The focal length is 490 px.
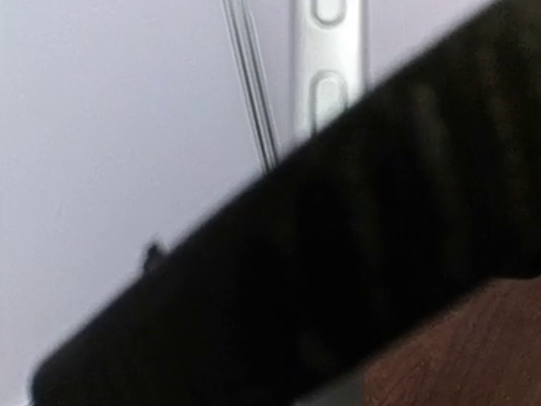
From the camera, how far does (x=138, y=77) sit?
0.751m

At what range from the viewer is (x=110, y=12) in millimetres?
702

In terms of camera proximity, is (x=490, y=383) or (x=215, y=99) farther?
(x=215, y=99)

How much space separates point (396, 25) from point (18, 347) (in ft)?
2.369

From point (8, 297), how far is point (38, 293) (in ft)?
0.158

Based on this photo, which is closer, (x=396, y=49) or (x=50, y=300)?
(x=50, y=300)

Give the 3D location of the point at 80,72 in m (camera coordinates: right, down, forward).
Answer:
(-0.280, -0.191, 0.676)

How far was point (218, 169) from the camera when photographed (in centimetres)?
88.9

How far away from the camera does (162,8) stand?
77.0 centimetres

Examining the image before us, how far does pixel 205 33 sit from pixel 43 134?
1.140 ft

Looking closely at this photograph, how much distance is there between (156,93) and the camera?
2.561ft

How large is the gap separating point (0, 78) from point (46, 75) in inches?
2.71

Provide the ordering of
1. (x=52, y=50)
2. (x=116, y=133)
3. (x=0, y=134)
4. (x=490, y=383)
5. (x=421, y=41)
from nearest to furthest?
(x=490, y=383) → (x=0, y=134) → (x=52, y=50) → (x=421, y=41) → (x=116, y=133)

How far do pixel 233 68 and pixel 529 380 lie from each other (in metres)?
0.713

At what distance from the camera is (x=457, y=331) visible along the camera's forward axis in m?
0.553

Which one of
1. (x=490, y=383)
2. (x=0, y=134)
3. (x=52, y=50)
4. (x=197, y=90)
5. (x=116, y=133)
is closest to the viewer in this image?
(x=490, y=383)

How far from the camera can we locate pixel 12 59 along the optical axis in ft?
1.958

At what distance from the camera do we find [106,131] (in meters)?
0.718

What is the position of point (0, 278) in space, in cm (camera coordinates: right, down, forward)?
(-36.8, 9.7, 60.3)

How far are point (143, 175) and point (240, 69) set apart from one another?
0.286 meters

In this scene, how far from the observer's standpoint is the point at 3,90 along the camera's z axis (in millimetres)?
592

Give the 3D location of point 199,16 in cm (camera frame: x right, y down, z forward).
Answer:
(-12.9, -32.6, 82.9)

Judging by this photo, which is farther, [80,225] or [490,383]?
[80,225]
